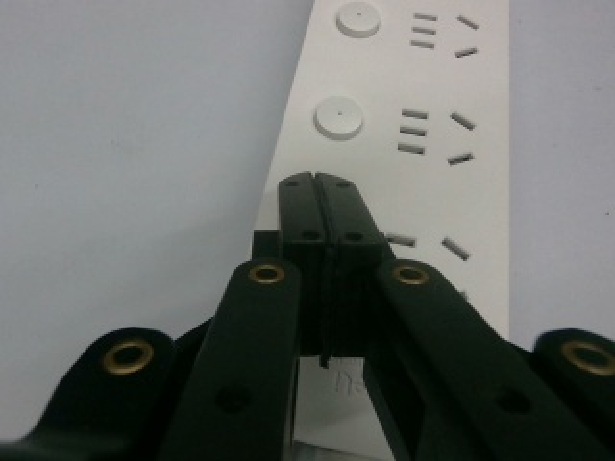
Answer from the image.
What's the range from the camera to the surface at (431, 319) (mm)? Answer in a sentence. The surface at (431, 319) is at a depth of 65 millimetres.
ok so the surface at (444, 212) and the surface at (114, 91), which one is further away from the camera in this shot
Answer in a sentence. Out of the surface at (444, 212) and the surface at (114, 91), the one further from the camera is the surface at (114, 91).
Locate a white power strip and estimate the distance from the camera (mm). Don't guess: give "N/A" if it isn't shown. (414, 145), 128 millimetres
